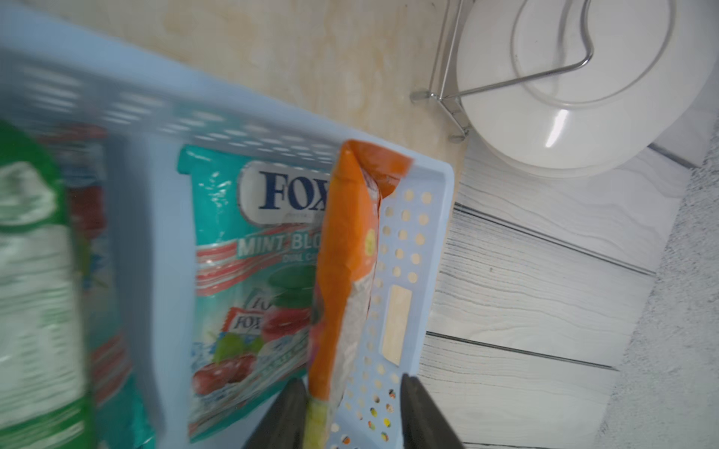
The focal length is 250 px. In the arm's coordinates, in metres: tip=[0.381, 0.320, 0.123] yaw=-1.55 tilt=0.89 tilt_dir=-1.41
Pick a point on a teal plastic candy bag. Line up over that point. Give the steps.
Teal plastic candy bag: pixel (248, 272)
Going straight down, the gripper lands at: (248, 301)
Gap right in the image: about 0.001 m
Gap up in the image: about 0.017 m
Image right, in the arm's axes = (cos(yaw), sin(yaw)) = (cos(-1.55), sin(-1.55)) = (0.021, -1.000)
Image up, in the arm's axes = (-sin(yaw), cos(yaw)) = (1.000, 0.021)
Move = gap right * image right + gap up * image up = 0.001 * (0.021, -1.000) + 0.017 * (1.000, 0.021) = (0.017, -0.001) m
Goal = tip + move = (0.381, 0.320) + (0.017, -0.001) = (0.398, 0.319) m
Length of the move = sqrt(0.017^2 + (-0.001)^2) = 0.017 m
Lined up already (within 0.02 m)? 0.017 < 0.02, so yes
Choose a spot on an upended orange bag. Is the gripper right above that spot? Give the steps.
Upended orange bag: pixel (346, 252)
Going straight down, the gripper lands at: (248, 301)
Gap right in the image: about -0.003 m
Gap up in the image: about 0.050 m
Image right, in the arm's axes = (cos(yaw), sin(yaw)) = (cos(-1.55), sin(-1.55)) = (0.021, -1.000)
Image up, in the arm's axes = (-sin(yaw), cos(yaw)) = (1.000, 0.021)
Move = gap right * image right + gap up * image up = -0.003 * (0.021, -1.000) + 0.050 * (1.000, 0.021) = (0.050, 0.004) m
Goal = tip + move = (0.381, 0.320) + (0.050, 0.004) = (0.431, 0.324) m
Length of the move = sqrt(0.050^2 + 0.004^2) = 0.050 m
Lined up (within 0.02 m)? 0.050 >= 0.02, so no
